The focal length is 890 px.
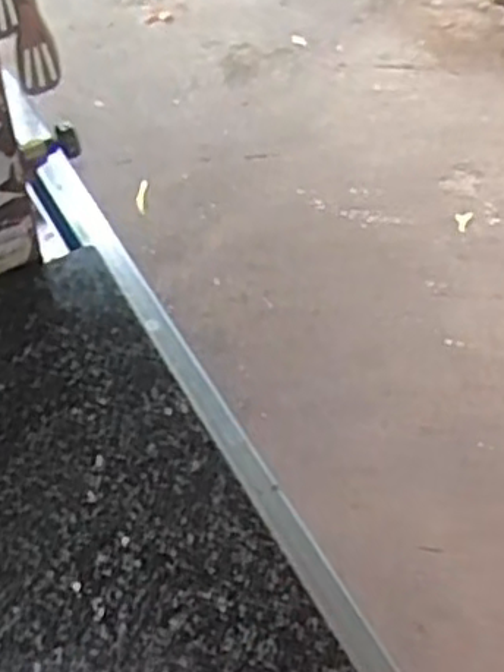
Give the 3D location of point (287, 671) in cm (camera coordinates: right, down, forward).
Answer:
(1.7, 16.8, 44.8)

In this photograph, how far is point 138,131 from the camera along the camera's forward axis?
1682 mm

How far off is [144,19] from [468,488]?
1134 millimetres

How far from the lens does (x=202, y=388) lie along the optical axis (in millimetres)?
582

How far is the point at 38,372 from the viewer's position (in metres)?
0.54

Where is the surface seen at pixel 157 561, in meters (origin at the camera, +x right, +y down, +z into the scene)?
(-0.051, 0.122, 0.474)

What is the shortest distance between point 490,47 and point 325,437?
1014 millimetres

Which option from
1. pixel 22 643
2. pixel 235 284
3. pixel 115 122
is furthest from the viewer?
pixel 115 122

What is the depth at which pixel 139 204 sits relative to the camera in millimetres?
1618

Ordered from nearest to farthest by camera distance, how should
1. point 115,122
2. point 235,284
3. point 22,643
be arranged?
point 22,643 → point 235,284 → point 115,122

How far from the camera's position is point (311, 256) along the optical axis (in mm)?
1579

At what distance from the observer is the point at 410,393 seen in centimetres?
145.9

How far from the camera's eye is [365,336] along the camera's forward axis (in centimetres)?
150.4

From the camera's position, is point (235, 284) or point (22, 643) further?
point (235, 284)

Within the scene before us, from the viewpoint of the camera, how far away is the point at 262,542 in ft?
1.59

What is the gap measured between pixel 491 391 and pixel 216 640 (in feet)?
3.63

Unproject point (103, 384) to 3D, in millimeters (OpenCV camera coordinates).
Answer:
(-91, 30, 534)

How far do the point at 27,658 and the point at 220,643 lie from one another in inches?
3.92

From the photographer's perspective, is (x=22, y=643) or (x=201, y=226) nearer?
(x=22, y=643)

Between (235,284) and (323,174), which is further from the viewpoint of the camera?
(323,174)

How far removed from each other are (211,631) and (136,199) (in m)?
1.25

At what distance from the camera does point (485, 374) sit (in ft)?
4.94

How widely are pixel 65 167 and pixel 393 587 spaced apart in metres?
0.85
